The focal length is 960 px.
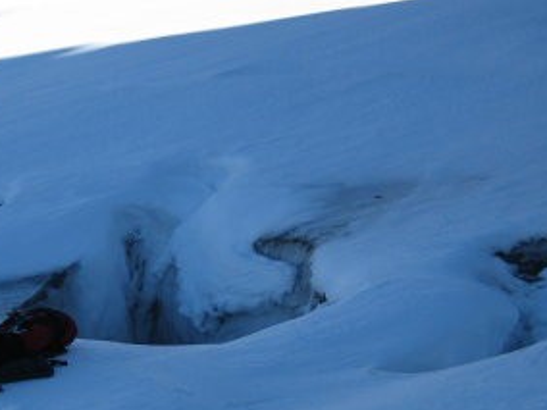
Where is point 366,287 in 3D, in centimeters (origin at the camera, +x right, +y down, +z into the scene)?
(52, 47, 549)

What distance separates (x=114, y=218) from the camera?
25.9 feet

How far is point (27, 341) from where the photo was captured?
4.83 metres

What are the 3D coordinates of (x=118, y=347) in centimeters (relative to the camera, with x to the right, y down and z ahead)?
(-87, 80, 532)

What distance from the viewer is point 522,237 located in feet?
20.0

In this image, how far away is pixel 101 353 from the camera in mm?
5153

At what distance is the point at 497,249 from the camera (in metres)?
6.03

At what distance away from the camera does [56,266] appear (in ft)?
23.6

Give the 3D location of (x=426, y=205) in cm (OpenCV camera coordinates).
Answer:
(106, 1, 695)

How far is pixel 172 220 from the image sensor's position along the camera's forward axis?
807cm

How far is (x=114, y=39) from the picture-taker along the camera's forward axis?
54.5 ft

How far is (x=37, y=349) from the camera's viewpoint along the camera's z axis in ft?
16.0
